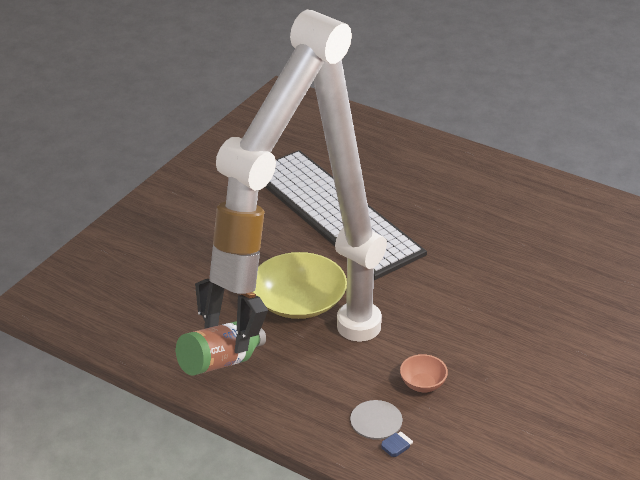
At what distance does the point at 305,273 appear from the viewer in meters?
2.491

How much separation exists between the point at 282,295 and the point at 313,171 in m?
0.392

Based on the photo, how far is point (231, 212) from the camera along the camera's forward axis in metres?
1.957

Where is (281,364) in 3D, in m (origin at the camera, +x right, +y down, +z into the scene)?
(-0.069, 0.222, 2.317)

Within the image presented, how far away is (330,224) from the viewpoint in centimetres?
260.9

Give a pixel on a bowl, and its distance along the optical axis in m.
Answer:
(300,284), 2.482 m

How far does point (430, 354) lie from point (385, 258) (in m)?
0.266

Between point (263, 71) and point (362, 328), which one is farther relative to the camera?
point (263, 71)

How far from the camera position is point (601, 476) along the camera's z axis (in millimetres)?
2111

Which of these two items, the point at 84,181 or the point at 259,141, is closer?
the point at 259,141

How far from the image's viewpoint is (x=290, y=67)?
1.913 meters

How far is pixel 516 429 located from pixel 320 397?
339 millimetres

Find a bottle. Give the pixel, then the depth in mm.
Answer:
[213, 348], 1995 mm

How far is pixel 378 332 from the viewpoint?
2.371 m

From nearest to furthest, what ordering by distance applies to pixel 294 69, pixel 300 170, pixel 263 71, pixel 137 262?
pixel 294 69 → pixel 137 262 → pixel 300 170 → pixel 263 71

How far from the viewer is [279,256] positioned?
2.485 m

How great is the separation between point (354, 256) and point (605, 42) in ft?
9.257

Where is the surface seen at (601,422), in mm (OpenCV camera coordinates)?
(478, 310, 2205)

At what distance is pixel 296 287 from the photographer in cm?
247.6
